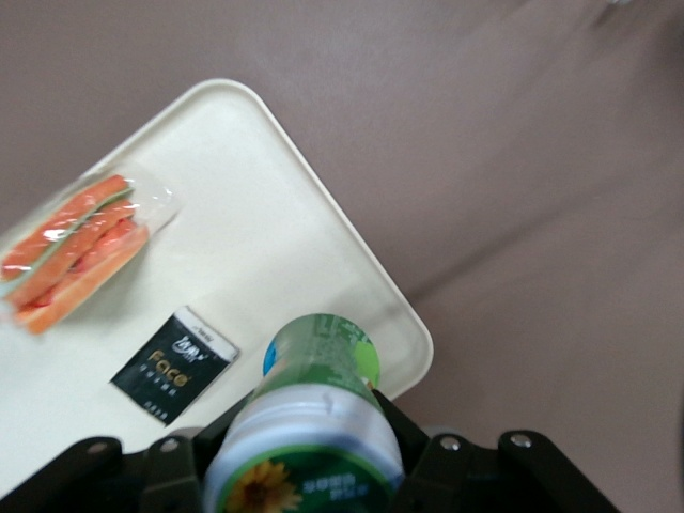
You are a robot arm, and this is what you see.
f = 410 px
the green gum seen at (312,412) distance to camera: 0.100m.
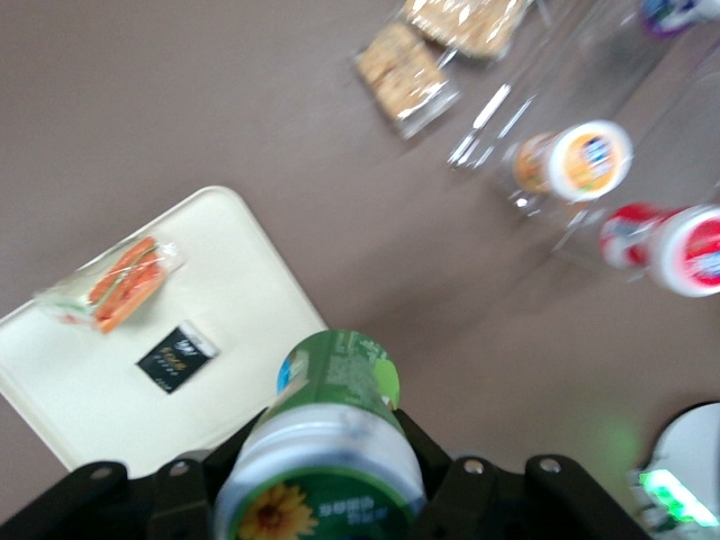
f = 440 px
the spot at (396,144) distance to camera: 0.475m.
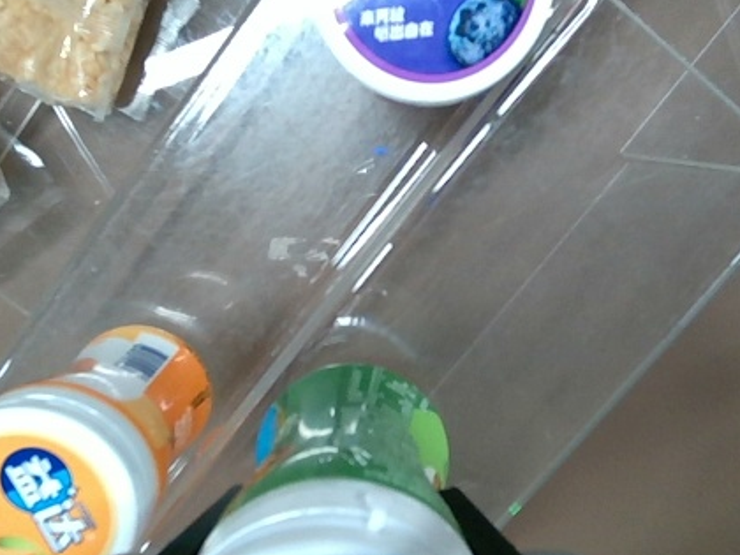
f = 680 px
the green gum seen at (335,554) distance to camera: 0.095m.
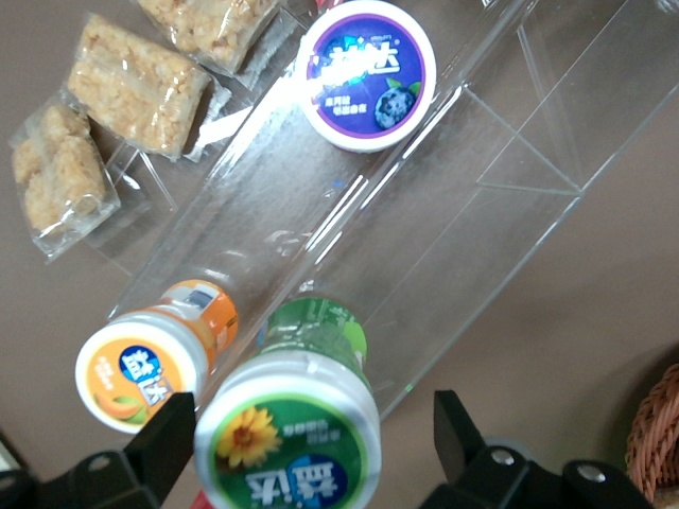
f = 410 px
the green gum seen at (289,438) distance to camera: 0.115m.
